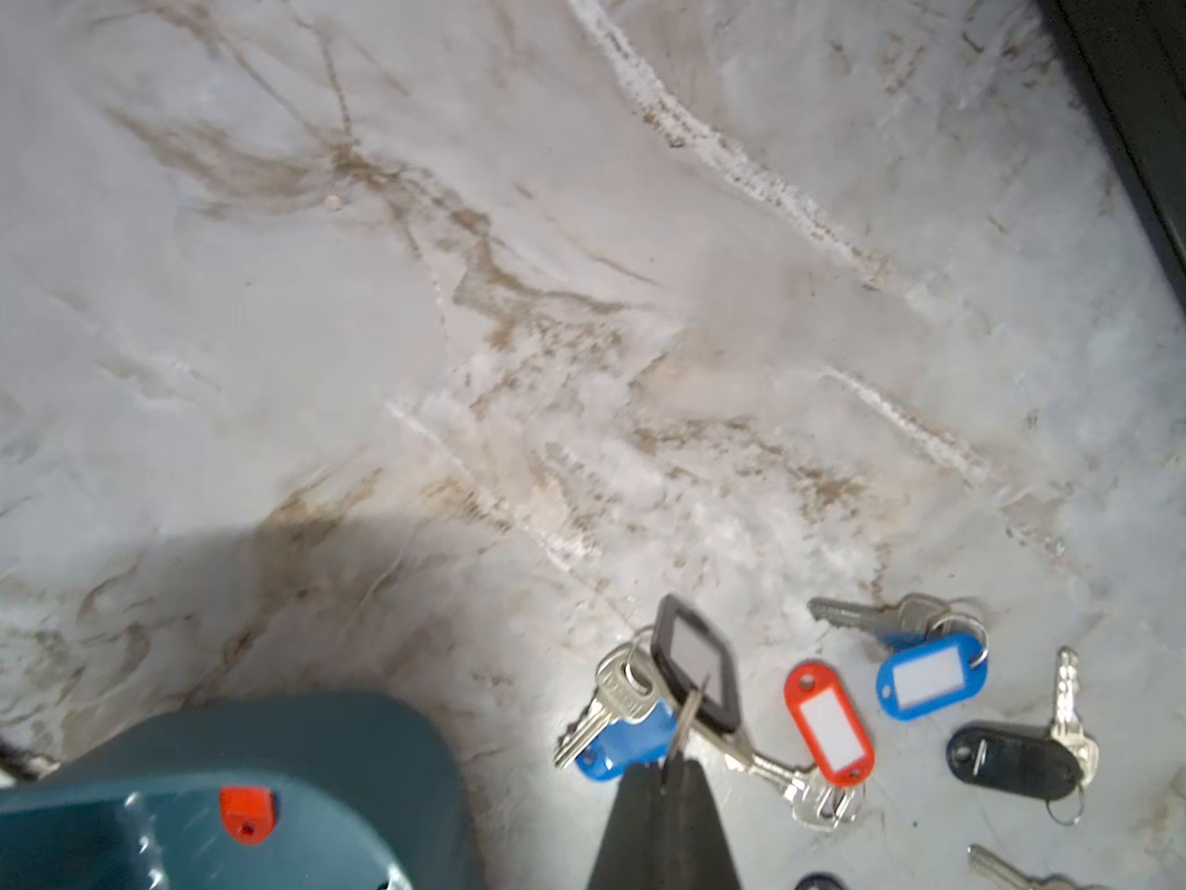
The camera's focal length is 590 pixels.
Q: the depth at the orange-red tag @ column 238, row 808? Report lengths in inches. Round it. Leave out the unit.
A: 9
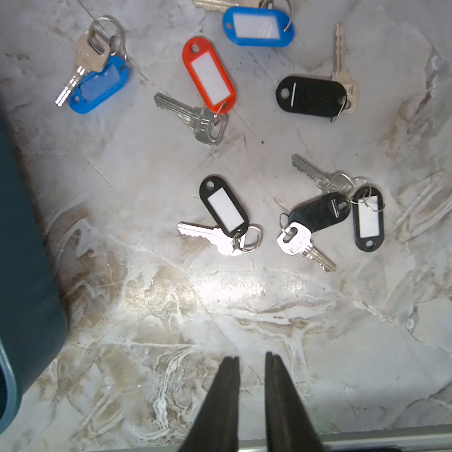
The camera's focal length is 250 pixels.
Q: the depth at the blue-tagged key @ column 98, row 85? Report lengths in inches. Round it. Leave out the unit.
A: 7
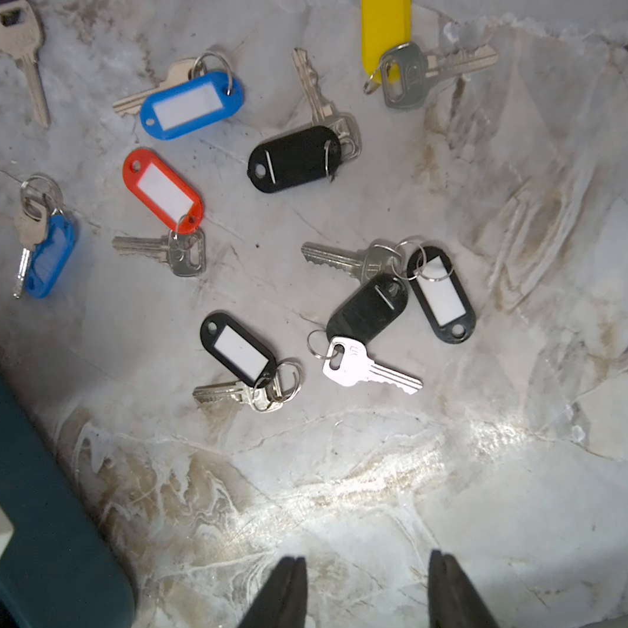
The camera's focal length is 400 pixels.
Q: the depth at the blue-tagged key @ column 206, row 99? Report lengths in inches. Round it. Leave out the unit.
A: 7
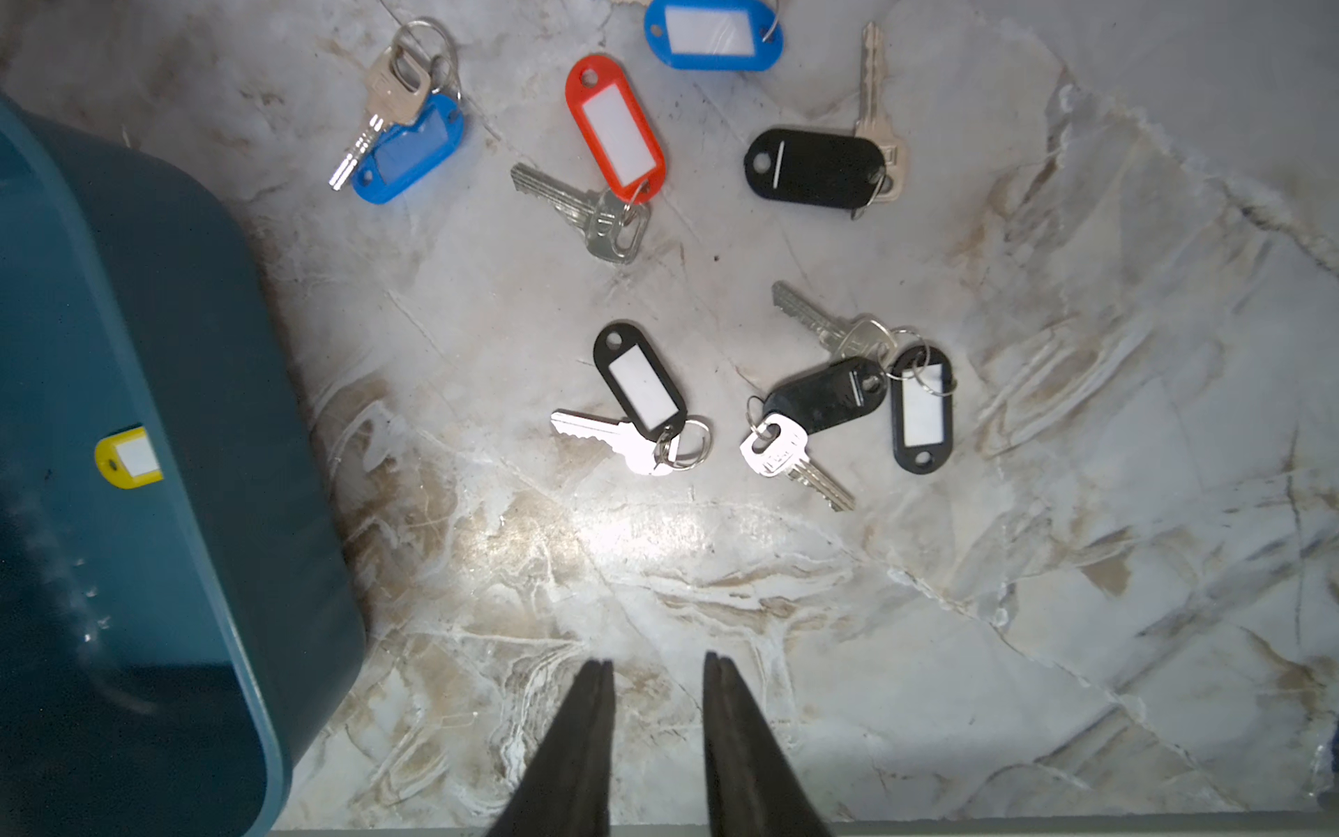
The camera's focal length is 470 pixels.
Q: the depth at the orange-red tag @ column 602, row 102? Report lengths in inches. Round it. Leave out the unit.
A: 6
